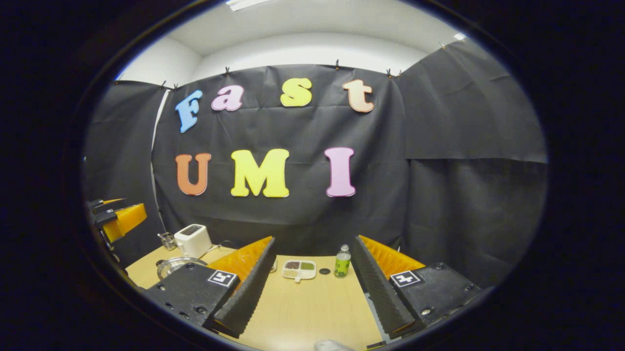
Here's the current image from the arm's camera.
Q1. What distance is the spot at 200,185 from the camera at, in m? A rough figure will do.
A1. 0.85 m.

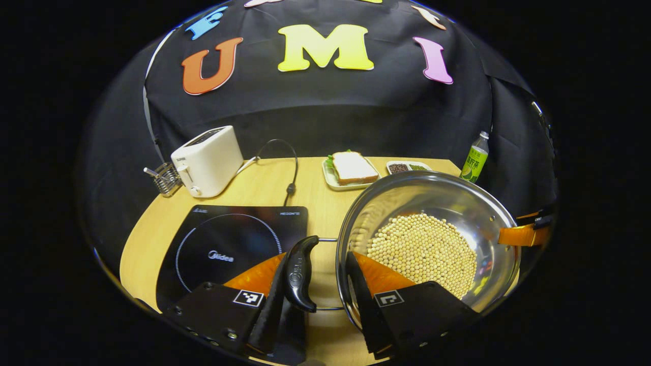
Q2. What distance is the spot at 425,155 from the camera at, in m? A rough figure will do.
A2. 0.61 m.

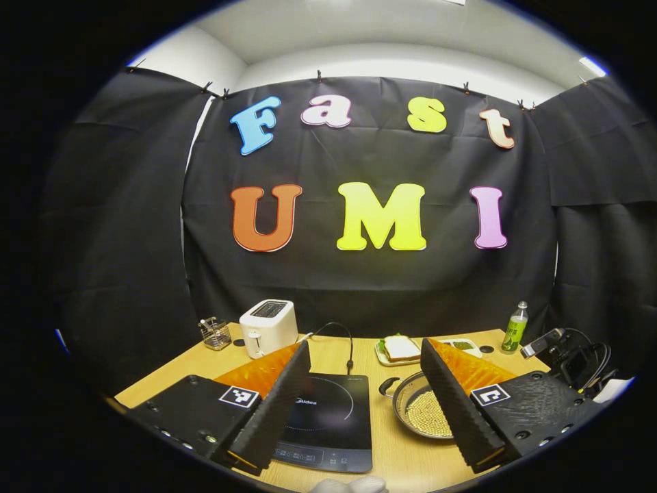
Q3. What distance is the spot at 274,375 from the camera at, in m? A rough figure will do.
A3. 0.10 m.

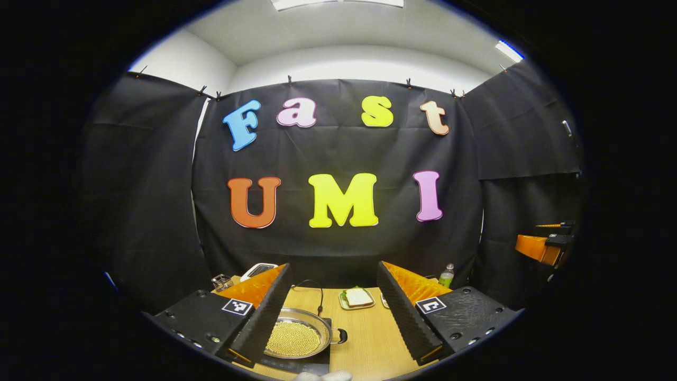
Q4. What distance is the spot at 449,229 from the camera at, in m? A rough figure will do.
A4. 0.78 m.

